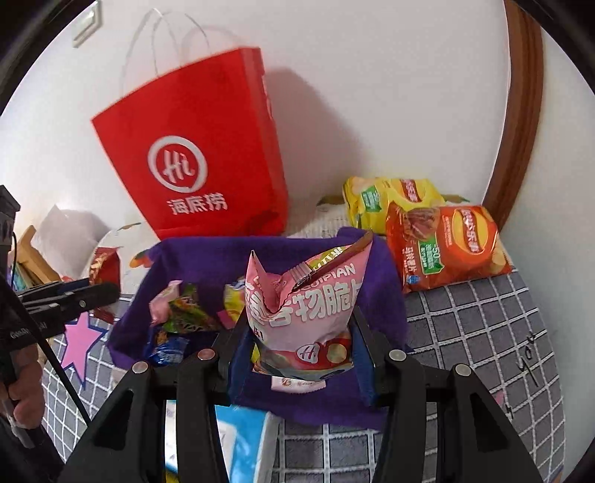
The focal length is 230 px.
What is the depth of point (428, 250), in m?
0.247
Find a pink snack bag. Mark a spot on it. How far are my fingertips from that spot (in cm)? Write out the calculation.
Where the fingertips would meet: at (304, 315), depth ≈ 12.9 cm
Pink snack bag: at (298, 312), depth ≈ 8.7 cm
Forward = object depth - fingertip depth = 8.7 - 12.9 = -4.2 cm
Right of the fingertips ≈ -0.3 cm
Down from the fingertips ≈ -1.3 cm
Straight-line distance = √(forward² + right² + down²) = √((-4.2)² + (-0.3)² + (-1.3)²) = 4.4 cm
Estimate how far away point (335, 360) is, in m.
0.098
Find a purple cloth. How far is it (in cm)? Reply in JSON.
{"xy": [211, 262], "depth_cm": 31.9}
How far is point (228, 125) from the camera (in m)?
0.207
